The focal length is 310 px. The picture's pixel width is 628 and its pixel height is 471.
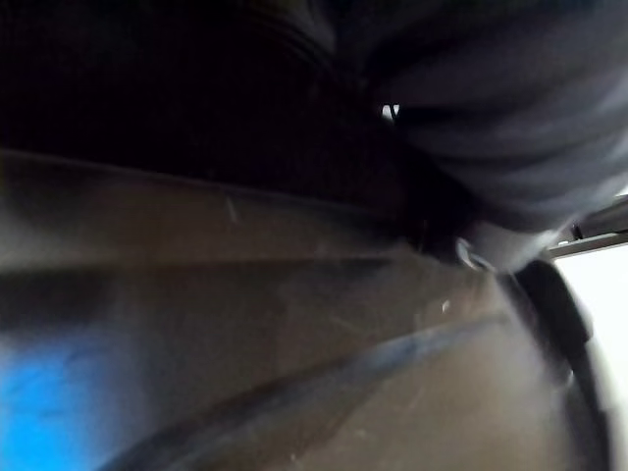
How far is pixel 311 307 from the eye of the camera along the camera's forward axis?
8.4 cm

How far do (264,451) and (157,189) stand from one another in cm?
6.1

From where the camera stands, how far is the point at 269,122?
8.0 centimetres

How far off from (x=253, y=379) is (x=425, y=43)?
0.262ft

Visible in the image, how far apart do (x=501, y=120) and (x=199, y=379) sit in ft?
0.272

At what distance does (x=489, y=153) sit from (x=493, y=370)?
9.6cm

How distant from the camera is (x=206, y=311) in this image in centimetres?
6.8

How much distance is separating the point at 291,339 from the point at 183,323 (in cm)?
2.7

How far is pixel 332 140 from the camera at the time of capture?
9.2 cm

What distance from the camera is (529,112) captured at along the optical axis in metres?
0.061

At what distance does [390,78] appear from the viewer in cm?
7.1

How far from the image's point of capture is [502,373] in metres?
0.131

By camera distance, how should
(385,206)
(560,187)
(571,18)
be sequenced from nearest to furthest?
1. (571,18)
2. (560,187)
3. (385,206)

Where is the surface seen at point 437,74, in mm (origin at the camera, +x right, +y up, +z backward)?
(24, 37, -64)

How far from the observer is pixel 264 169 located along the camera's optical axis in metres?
0.079

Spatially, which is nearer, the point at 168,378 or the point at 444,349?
the point at 168,378

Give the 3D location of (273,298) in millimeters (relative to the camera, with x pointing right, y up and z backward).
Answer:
(-12, -12, -78)

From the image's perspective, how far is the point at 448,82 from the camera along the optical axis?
0.063 metres

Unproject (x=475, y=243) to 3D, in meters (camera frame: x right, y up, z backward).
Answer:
(0.050, 0.003, -0.100)

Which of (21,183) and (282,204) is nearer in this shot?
(21,183)

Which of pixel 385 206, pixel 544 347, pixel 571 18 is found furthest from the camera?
pixel 544 347

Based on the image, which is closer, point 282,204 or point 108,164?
point 108,164

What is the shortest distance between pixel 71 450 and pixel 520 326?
0.569 feet
